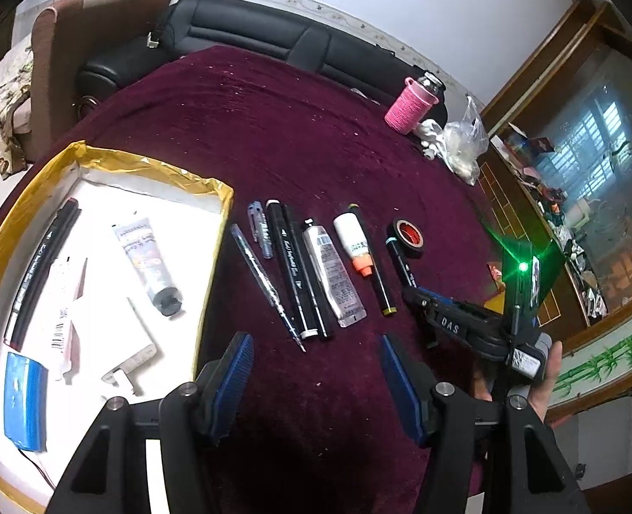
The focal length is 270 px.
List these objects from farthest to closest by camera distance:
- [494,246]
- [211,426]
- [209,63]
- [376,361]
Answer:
[494,246] → [209,63] → [376,361] → [211,426]

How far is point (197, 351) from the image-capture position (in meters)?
0.138

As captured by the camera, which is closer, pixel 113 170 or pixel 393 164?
pixel 113 170

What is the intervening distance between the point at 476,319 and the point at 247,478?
212mm

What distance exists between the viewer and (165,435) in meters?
0.050

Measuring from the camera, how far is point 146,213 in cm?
20.1

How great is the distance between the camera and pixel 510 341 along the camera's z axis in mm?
157

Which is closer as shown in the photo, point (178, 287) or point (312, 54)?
point (178, 287)

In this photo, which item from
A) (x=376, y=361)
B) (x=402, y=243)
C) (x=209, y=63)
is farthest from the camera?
(x=209, y=63)

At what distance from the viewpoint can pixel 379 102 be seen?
4.431 ft

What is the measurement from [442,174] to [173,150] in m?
0.570

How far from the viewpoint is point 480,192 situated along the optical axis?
645 millimetres

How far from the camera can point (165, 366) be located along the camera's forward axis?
14.7 cm

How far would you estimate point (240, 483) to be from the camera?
12.6 centimetres

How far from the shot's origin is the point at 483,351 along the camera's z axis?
0.561 feet

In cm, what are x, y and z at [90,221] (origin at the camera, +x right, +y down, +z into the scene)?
(-19.7, -3.4, 16.9)

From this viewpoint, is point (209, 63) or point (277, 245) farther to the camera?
point (209, 63)

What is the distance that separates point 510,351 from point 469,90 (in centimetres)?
191.9

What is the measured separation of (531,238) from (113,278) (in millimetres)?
1258

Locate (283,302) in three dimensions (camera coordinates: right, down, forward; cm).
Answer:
(-2.8, 3.8, 22.1)

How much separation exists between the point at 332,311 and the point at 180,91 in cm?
40.0

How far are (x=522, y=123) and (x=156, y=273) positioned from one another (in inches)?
68.13

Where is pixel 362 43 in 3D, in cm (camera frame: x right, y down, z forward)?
(26.4, -122.3, 113.0)
